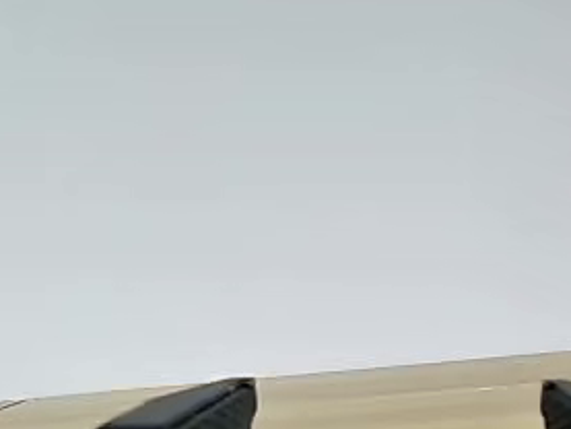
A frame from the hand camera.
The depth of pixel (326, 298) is 63.0 cm.
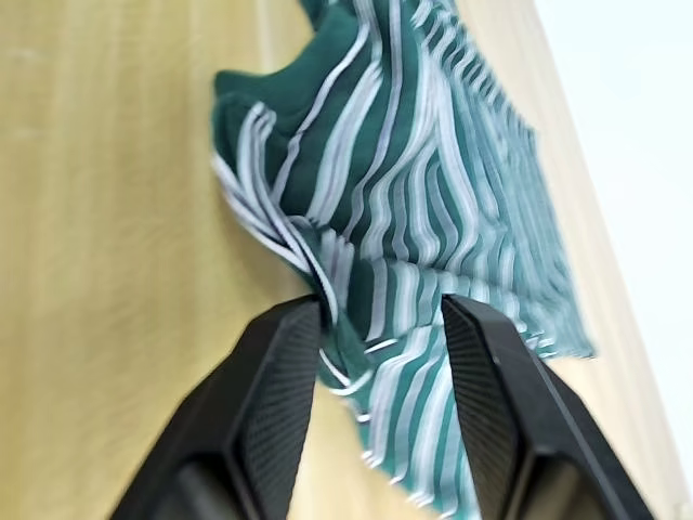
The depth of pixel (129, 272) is 9.5 cm.
